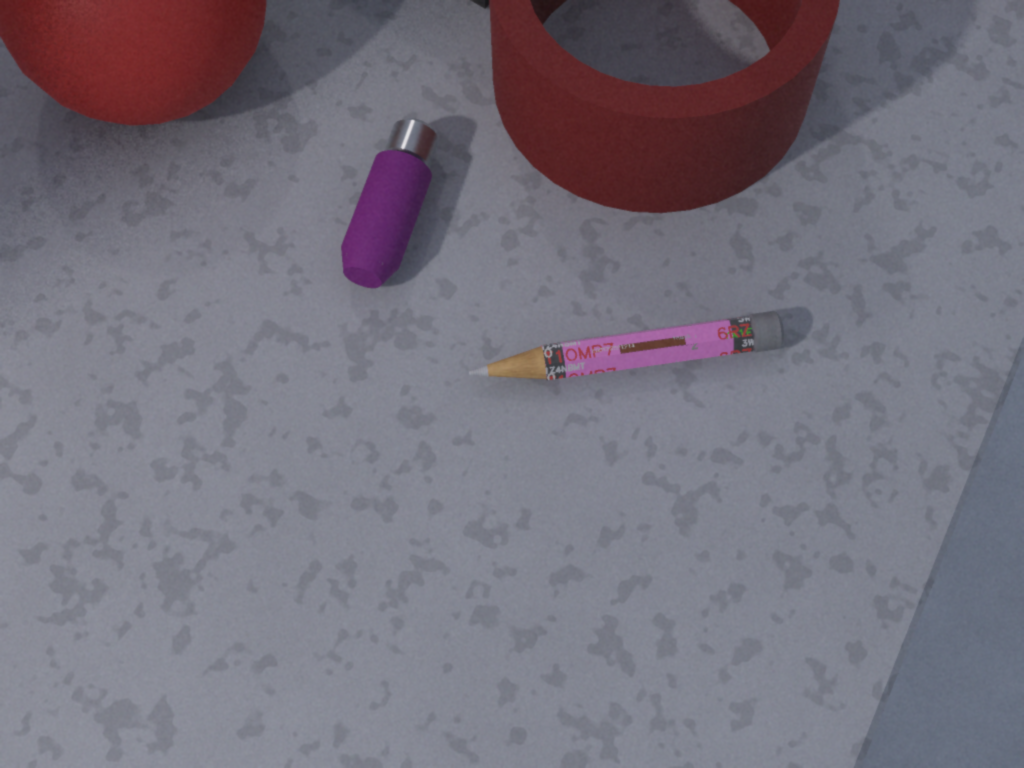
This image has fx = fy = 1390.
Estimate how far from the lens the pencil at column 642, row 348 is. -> 14.7 inches
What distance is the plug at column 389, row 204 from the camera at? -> 15.1 inches
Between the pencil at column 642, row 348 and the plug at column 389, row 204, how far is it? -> 3.2 inches
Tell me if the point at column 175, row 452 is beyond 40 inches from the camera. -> nope
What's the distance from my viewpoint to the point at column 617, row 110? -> 14.1 inches
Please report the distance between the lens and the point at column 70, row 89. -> 14.8 inches
